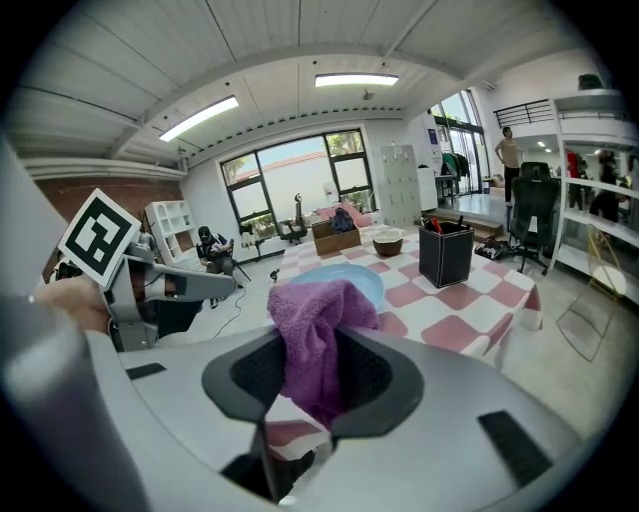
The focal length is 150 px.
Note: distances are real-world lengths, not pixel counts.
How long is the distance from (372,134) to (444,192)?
8.085ft

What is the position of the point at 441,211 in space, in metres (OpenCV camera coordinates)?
(2.869, -0.935, 2.839)

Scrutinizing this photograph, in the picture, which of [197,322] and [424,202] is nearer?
[197,322]

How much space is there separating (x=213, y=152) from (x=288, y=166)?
69.54 inches

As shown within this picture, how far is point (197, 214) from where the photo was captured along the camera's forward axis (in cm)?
300.4

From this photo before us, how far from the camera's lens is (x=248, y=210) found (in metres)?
3.365

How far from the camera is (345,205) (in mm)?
2557

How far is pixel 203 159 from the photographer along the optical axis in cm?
261.1

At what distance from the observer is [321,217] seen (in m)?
2.353

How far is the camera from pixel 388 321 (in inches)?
9.37

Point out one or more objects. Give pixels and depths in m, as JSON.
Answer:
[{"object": "purple cloth", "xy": [317, 311], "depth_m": 0.090}]

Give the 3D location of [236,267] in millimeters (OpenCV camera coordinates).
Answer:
(-1826, 348, 3126)

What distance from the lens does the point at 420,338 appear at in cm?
18.6

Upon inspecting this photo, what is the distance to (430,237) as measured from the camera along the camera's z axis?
0.263m

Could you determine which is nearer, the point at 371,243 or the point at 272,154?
the point at 371,243

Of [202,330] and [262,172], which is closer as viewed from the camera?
[202,330]

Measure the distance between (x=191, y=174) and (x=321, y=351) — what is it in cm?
446.7

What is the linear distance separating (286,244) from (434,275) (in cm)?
324.2
